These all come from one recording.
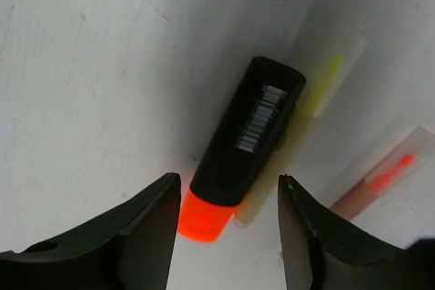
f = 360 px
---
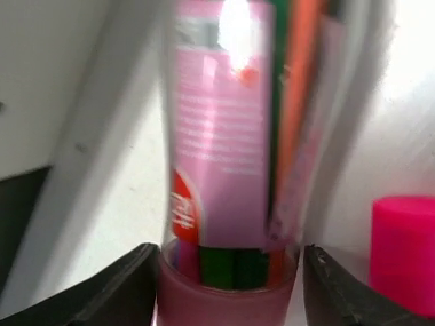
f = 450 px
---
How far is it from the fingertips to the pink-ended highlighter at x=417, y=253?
roughly 59 mm
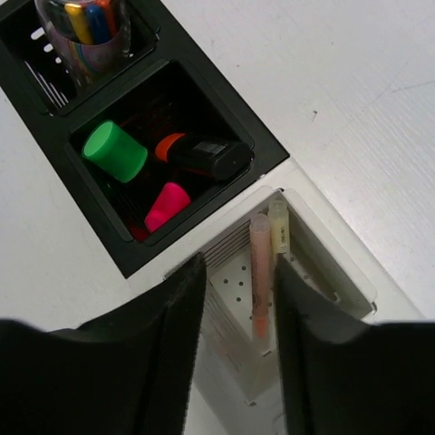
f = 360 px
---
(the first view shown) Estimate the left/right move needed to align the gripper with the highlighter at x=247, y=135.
right by 8 mm
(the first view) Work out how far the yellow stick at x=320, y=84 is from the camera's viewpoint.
roughly 151 mm
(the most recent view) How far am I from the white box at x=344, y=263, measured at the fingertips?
roughly 55 mm
